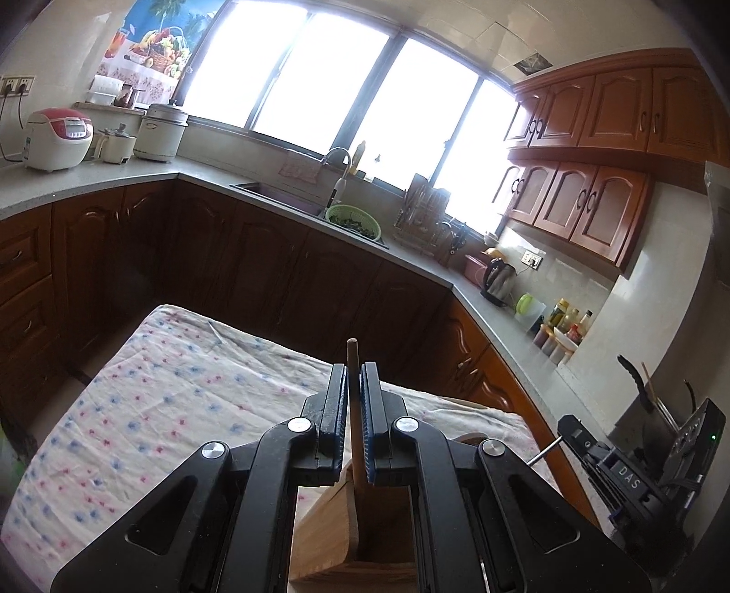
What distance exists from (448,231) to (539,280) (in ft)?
2.051

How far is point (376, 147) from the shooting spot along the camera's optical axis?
163.4 centimetres

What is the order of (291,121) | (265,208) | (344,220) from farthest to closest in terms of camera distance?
1. (291,121)
2. (344,220)
3. (265,208)

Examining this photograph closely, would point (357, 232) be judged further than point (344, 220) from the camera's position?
No

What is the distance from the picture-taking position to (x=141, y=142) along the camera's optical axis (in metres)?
0.942

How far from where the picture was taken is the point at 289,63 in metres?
1.422

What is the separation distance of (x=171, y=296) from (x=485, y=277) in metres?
1.684

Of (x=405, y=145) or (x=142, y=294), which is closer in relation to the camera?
(x=142, y=294)

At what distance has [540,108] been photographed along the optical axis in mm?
1083

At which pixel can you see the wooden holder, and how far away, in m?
(356, 537), 0.108 m

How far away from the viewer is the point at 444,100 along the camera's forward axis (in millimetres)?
1549

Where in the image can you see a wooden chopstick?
(352,411)

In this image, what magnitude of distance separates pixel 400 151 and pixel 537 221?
1015 millimetres

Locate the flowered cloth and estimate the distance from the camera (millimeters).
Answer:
(150, 411), 232 millimeters

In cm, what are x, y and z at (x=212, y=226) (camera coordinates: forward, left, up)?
(115.6, 63.6, 33.5)

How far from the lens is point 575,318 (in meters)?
1.002

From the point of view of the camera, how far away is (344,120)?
63.37 inches

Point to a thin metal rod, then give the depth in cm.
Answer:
(544,452), 16.5 cm

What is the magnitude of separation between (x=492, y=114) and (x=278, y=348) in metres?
2.179

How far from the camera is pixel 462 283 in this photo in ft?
4.702

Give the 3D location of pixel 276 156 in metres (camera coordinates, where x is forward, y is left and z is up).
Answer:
(1.536, 0.458, 0.881)
